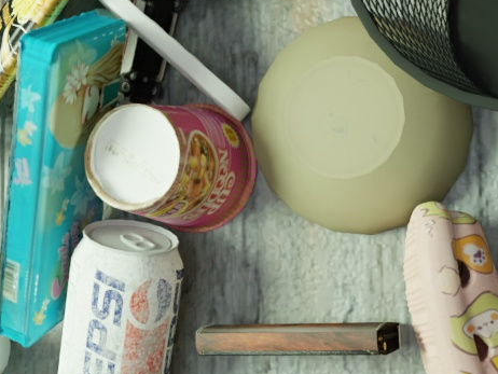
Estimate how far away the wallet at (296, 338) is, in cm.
65.8
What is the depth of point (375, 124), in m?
0.64
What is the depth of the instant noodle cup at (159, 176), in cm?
68.7
